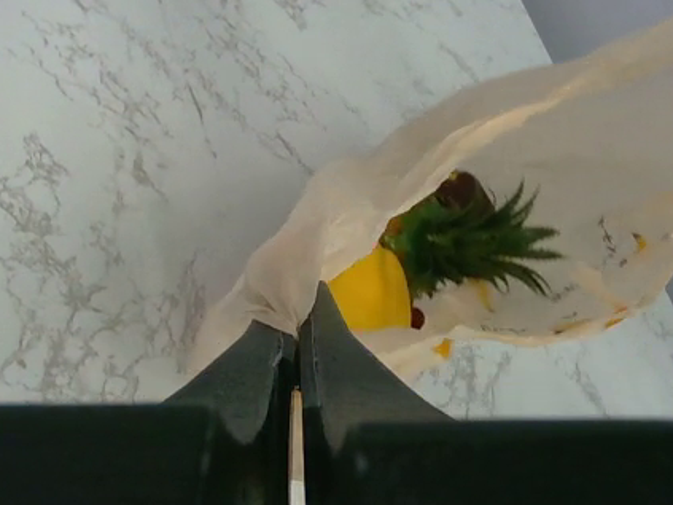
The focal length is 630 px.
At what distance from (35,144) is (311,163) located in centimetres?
25.6

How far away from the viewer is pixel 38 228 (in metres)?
0.49

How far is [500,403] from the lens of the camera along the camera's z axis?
2.085ft

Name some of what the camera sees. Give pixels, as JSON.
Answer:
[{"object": "green crown", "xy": [478, 241]}, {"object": "yellow pineapple", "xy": [373, 287]}]

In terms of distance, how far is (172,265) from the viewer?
0.53m

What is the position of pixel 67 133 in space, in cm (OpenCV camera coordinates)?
(-23.4, -10.4, 52.4)

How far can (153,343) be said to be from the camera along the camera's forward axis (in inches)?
19.82

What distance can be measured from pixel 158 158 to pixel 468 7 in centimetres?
48.4

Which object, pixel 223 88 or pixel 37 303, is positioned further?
pixel 223 88

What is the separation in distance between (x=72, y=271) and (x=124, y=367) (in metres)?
0.09

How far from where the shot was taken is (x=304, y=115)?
0.64m

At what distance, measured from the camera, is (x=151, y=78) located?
576mm

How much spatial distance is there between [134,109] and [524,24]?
56.2 centimetres

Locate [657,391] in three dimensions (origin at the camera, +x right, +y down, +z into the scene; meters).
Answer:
(0.367, 0.158, 0.737)

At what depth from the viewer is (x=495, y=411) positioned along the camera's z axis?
2.065ft

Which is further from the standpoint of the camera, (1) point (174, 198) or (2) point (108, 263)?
(1) point (174, 198)

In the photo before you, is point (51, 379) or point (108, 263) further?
point (108, 263)

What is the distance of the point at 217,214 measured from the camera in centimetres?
56.3
